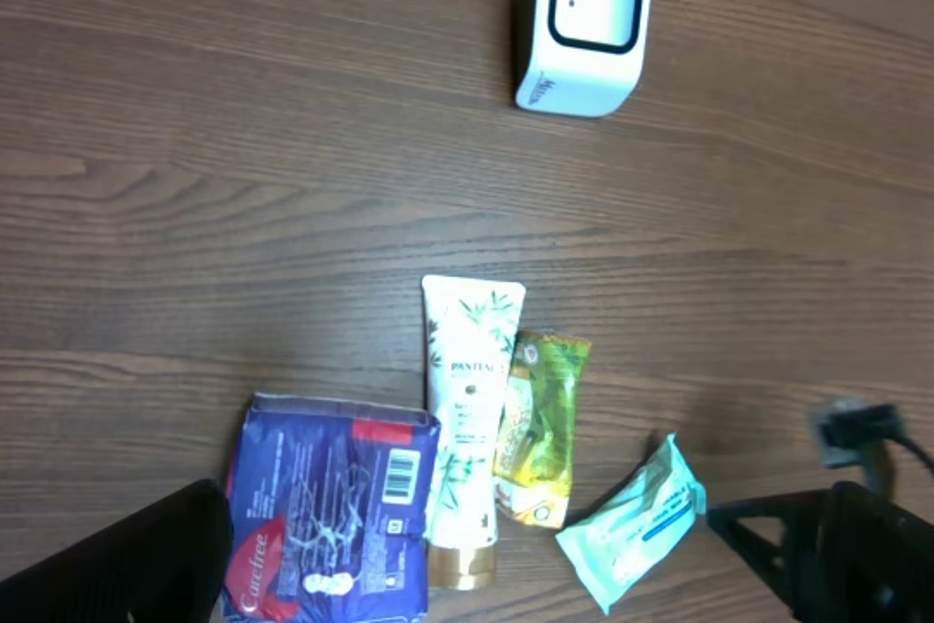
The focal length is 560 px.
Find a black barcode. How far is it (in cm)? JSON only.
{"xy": [400, 483], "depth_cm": 35.1}
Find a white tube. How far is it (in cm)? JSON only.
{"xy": [473, 308], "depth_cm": 41.4}
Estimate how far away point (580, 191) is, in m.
0.468
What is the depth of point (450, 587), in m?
0.369
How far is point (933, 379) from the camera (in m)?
0.576
